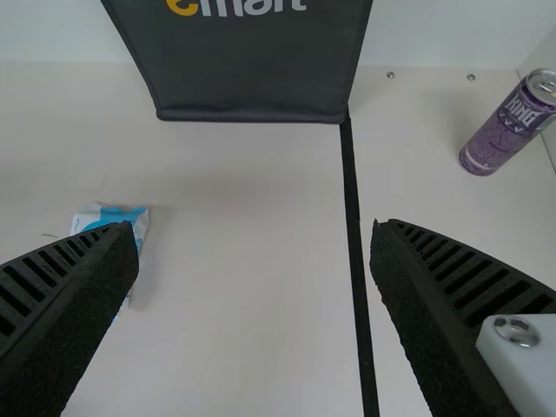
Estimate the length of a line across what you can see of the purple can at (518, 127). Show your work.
Actual size ≈ 5.5 cm
Edges: (498, 108), (530, 139)
Size in pixels = √((530 − 498)² + (139 − 108)²) = 45 px
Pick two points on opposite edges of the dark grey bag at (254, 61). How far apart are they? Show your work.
Actual size ≈ 29.2 cm
Edges: (135, 61), (357, 61)
Size in pixels = 357 − 135 = 222 px
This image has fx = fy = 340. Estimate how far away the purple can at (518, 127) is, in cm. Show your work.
Distance from the camera = focal length × actual size ÷ size in pixels = 340 × 5.5 ÷ 45 = 41.6 cm
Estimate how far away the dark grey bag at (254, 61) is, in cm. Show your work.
Distance from the camera = focal length × actual size ÷ size in pixels = 340 × 29.2 ÷ 222 = 44.7 cm
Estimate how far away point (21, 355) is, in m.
0.061
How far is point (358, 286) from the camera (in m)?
0.431
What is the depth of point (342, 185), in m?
0.493
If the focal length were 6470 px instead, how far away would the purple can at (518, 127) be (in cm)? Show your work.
Distance from the camera = focal length × actual size ÷ size in pixels = 6470 × 5.5 ÷ 45 = 790.8 cm
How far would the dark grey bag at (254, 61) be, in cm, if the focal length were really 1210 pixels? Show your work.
Distance from the camera = focal length × actual size ÷ size in pixels = 1210 × 29.2 ÷ 222 = 159.2 cm
